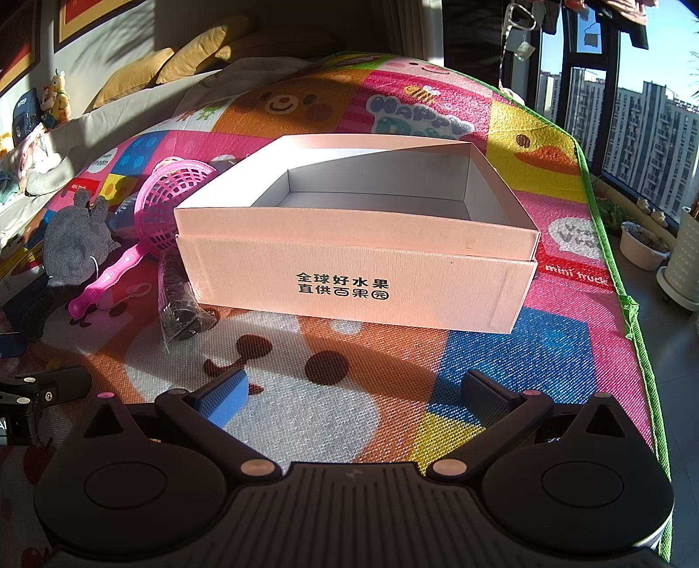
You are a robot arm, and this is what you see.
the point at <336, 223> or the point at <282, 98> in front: the point at <336, 223>
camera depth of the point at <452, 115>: 0.394 m
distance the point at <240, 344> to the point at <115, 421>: 0.114 m
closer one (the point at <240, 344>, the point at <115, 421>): the point at <115, 421>
